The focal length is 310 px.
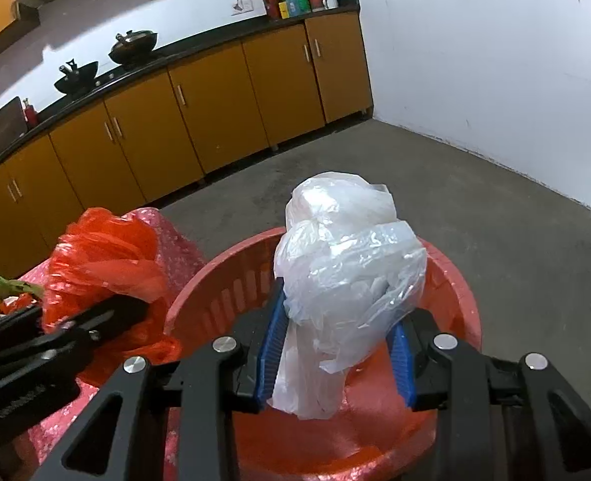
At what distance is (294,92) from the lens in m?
1.596

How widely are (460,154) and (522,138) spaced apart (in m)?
0.359

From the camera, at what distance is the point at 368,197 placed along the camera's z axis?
105 mm

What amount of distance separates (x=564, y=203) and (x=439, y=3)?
3.266 ft

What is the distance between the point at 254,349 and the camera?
0.277ft

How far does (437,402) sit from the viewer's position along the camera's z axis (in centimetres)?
6.4

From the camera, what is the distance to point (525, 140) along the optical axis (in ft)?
3.030

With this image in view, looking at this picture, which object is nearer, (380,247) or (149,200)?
(380,247)

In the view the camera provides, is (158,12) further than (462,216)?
Yes

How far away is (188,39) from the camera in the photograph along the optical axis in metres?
1.627

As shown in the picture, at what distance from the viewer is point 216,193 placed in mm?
1602

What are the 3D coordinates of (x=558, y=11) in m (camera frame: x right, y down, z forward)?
(0.819, -0.717, 0.492)

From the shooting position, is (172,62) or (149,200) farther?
(149,200)

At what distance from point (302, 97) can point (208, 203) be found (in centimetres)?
79.8

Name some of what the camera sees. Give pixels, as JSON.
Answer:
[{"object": "knotted clear-white plastic bag", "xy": [352, 268]}]

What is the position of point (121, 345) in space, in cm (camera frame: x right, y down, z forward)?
(-9.9, 6.1, 14.6)

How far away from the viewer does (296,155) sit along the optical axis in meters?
1.706

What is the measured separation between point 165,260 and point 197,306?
5.55 inches
